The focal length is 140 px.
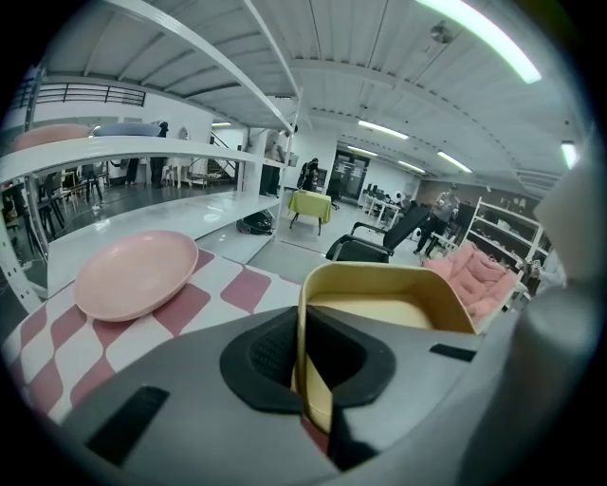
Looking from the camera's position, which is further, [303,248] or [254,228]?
[303,248]

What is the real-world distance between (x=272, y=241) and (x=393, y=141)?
16.657ft

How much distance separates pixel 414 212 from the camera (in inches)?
36.58

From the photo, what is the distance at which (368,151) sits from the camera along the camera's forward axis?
4.682m

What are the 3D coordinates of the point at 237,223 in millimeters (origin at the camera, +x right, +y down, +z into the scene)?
(-764, -172, 1611)

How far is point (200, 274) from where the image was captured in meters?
0.229

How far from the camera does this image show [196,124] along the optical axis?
2.335m

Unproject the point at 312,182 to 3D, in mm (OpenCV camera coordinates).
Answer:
(341, -1785, 4429)

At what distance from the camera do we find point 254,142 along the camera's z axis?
1.544 meters

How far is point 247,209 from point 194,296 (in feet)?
3.298

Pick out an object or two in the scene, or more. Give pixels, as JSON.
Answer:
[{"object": "yellow wall", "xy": [302, 315]}]

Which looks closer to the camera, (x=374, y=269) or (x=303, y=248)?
(x=374, y=269)

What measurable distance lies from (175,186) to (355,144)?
5957 mm

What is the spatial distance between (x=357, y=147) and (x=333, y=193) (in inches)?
79.17

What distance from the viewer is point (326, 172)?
4815 millimetres

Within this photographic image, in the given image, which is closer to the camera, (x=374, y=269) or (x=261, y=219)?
(x=374, y=269)

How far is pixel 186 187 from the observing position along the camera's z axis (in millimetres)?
2872

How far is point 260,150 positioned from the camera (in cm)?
166.2
